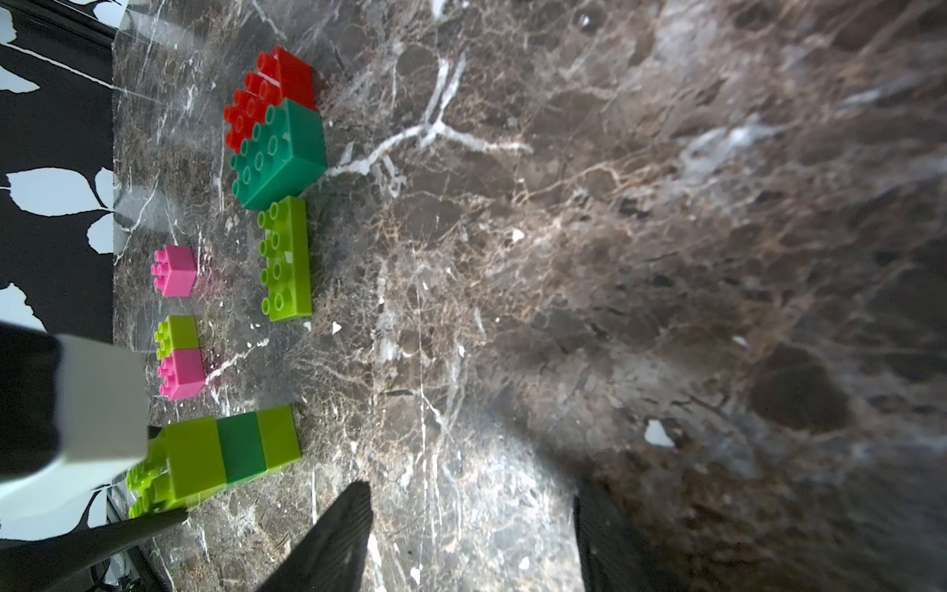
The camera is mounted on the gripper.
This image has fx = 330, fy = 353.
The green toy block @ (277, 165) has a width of 4 centimetres.
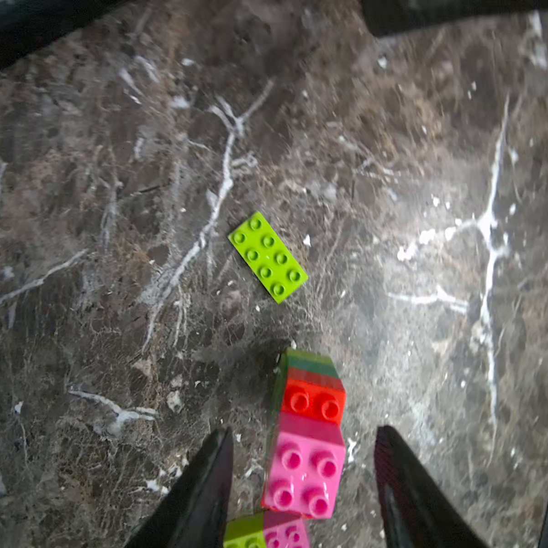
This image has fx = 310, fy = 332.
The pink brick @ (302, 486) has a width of 3 centimetres.
